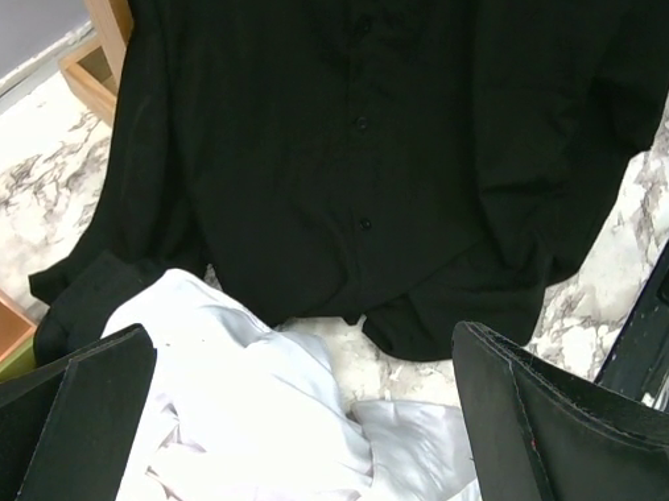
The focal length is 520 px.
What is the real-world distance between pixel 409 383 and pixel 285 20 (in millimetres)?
357

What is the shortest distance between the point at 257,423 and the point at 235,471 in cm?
3.6

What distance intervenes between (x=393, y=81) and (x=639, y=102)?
21.1cm

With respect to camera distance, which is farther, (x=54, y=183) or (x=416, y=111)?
(x=54, y=183)

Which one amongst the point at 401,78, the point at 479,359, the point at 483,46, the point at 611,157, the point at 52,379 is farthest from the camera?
the point at 611,157

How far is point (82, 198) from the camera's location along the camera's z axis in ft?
1.818

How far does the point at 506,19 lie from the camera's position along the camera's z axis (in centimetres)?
40.4

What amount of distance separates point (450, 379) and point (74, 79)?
509mm

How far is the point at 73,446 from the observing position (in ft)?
0.325

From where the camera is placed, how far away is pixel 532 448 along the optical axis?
0.094m

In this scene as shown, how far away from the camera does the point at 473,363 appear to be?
5.17 inches

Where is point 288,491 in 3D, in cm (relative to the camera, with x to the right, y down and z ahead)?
(-2.9, 14.9, 31.4)

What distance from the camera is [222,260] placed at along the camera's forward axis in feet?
1.655

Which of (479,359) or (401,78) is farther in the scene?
(401,78)

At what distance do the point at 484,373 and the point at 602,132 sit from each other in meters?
0.467

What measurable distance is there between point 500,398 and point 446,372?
44.1 centimetres

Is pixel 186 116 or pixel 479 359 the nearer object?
pixel 479 359

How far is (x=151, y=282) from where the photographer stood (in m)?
0.341

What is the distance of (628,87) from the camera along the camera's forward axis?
0.439 meters

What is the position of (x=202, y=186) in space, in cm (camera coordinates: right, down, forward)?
(-12.2, -5.9, 47.7)

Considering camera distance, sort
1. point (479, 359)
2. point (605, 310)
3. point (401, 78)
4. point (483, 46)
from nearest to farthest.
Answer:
1. point (479, 359)
2. point (483, 46)
3. point (401, 78)
4. point (605, 310)

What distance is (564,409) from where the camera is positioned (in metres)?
0.083

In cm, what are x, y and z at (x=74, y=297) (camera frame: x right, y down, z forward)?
(-17.3, 3.1, 33.9)
